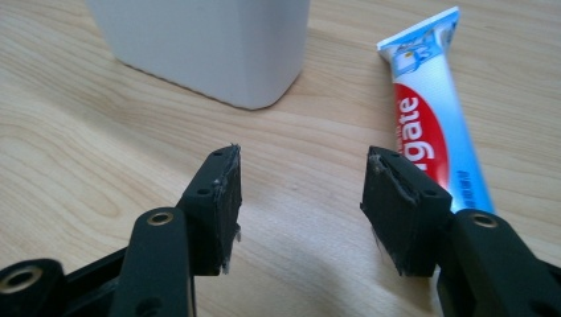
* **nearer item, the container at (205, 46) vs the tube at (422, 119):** the tube
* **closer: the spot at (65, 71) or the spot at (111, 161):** the spot at (111, 161)
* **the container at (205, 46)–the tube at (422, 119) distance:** 0.119 metres
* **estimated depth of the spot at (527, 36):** 0.250 metres
